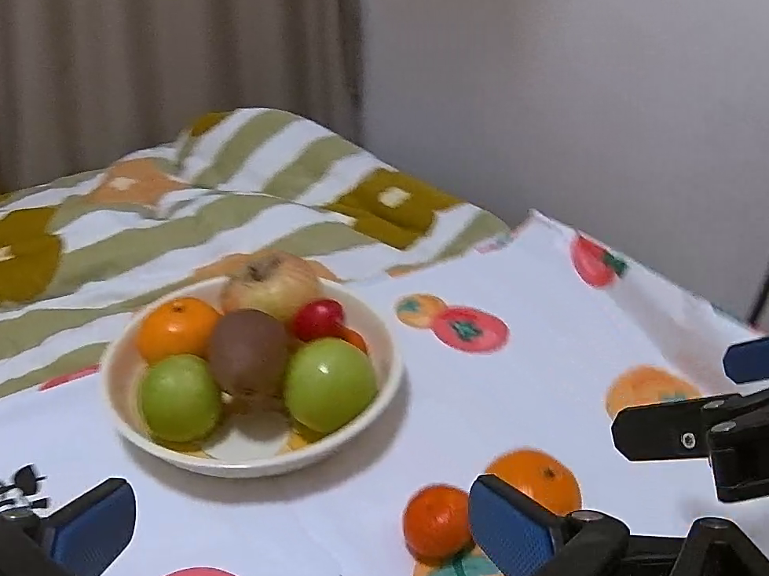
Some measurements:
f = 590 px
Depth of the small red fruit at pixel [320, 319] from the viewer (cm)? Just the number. 36.1
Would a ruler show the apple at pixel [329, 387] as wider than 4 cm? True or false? true
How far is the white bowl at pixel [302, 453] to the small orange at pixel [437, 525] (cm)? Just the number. 8.0
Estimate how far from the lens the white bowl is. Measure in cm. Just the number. 30.7
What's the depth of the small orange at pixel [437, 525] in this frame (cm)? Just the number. 27.6
